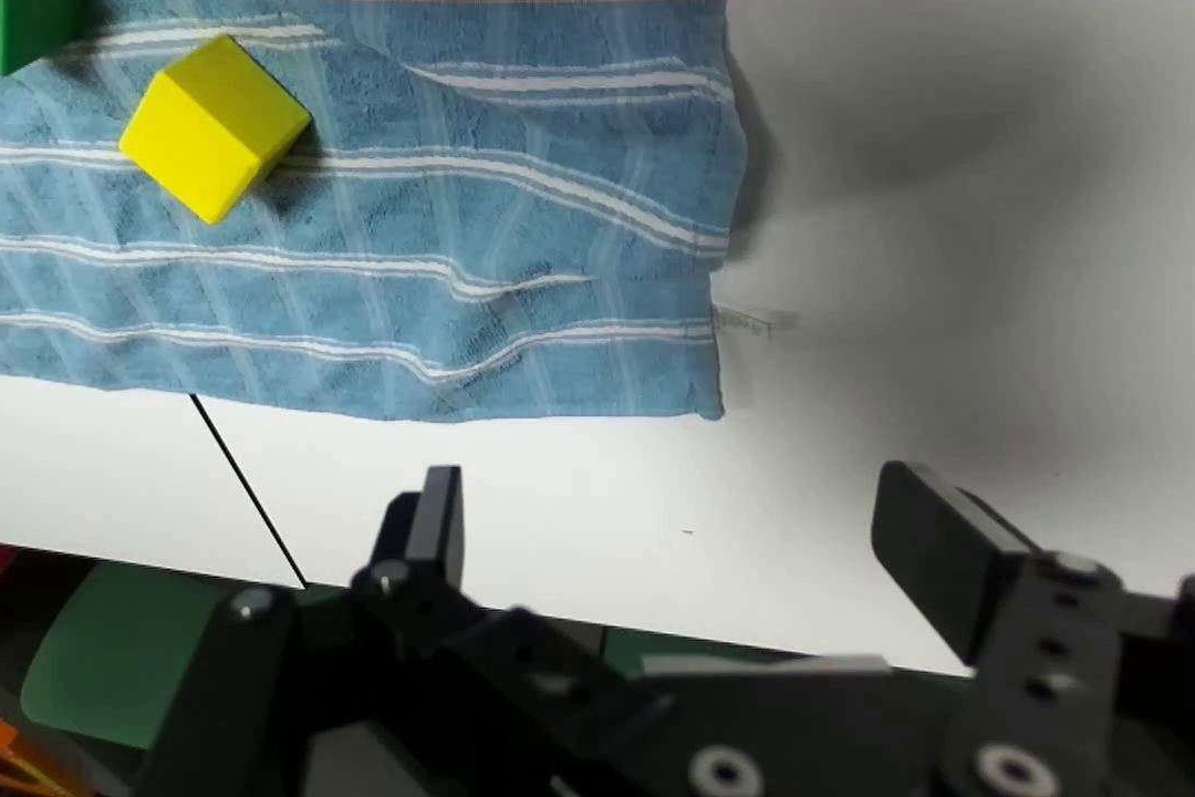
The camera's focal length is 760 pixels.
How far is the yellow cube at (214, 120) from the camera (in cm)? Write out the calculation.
Real span ~ 6.6 cm
Endpoints: (156, 181), (262, 71)
Span in the image = sqrt((262 - 156)**2 + (181 - 71)**2) = 153 px
Distance = focal length * real span / span in the image = 760 * 6.6 / 153 = 32.8 cm
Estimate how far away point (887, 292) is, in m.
0.340
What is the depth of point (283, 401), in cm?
48.4
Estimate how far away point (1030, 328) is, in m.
0.335
